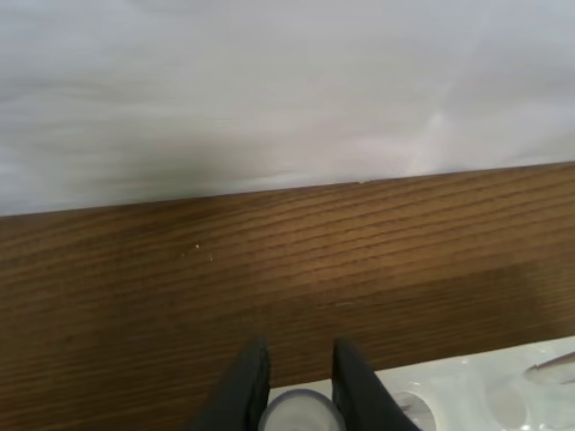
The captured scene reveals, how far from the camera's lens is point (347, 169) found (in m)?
0.26

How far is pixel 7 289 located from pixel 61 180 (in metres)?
0.07

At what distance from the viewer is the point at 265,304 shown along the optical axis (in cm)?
21.9

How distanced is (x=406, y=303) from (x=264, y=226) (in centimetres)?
9.8

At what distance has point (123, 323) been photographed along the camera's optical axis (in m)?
0.21

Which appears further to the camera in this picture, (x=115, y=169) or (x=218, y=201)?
(x=218, y=201)

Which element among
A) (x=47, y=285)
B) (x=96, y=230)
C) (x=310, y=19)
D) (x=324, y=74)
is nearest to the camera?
(x=310, y=19)

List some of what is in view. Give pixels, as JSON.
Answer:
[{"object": "clear test tube", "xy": [297, 414]}]

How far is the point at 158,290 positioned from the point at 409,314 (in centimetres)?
14.3

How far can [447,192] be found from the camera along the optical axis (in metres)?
0.27

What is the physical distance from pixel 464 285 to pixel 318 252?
91 millimetres

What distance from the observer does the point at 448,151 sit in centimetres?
26.2

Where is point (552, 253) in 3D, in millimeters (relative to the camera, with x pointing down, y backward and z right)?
(25, -249, 175)

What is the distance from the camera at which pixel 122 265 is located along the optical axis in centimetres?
22.9

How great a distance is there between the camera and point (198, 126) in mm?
214

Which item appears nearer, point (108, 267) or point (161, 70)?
point (161, 70)

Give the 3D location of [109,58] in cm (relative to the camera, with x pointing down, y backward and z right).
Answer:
(-7.1, -17.6, -8.0)

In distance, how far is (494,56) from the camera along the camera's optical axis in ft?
0.68
